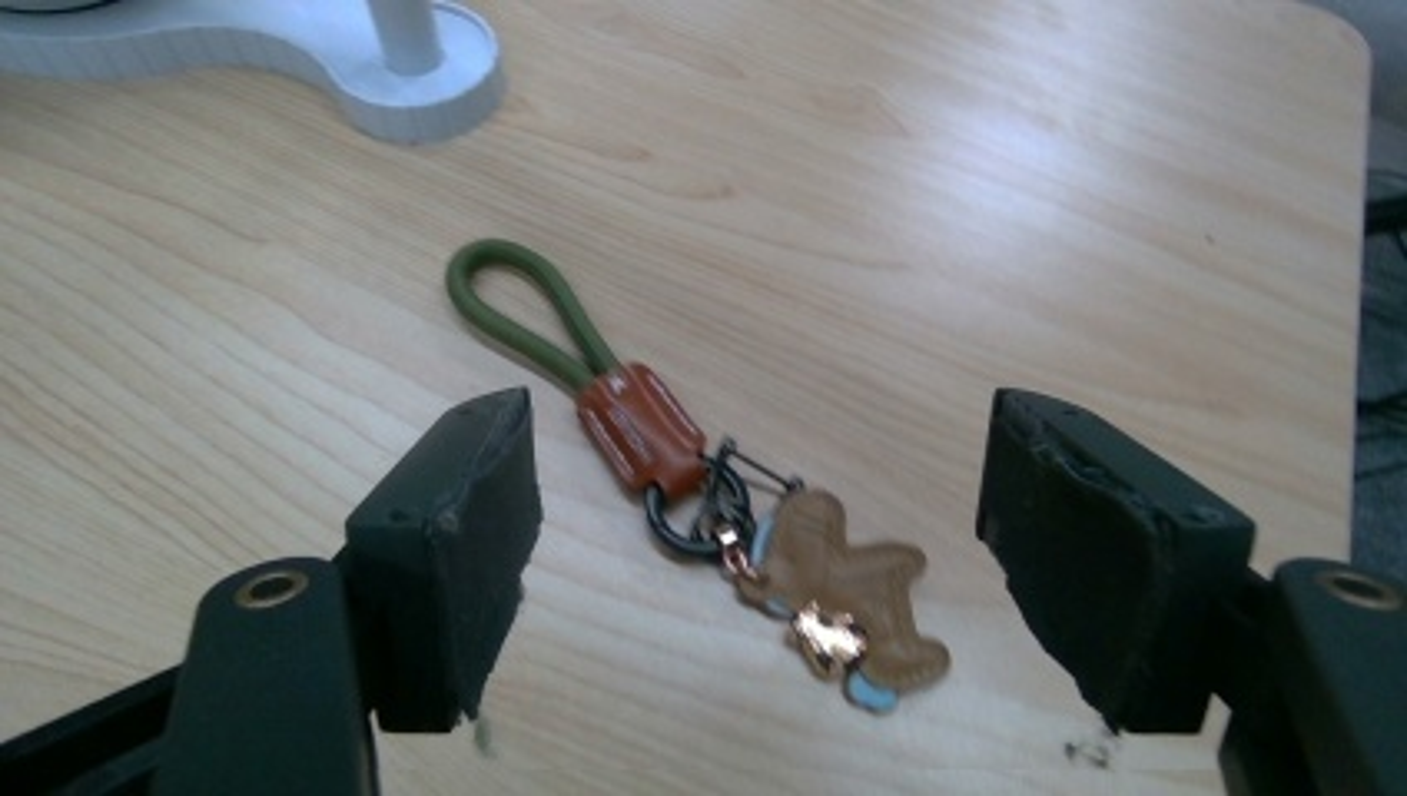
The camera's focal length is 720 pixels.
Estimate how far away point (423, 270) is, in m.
0.225
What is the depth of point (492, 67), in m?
0.250
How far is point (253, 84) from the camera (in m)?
0.256
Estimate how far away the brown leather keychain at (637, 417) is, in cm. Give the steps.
Physical size ≈ 17.9 cm
Opposite edges: (452, 260), (941, 674)
Size in pixels = √((941 - 452)² + (674 - 260)²) = 641 px
Depth = focal length × physical size / size in pixels = 720 × 17.9 / 641 = 20.1 cm
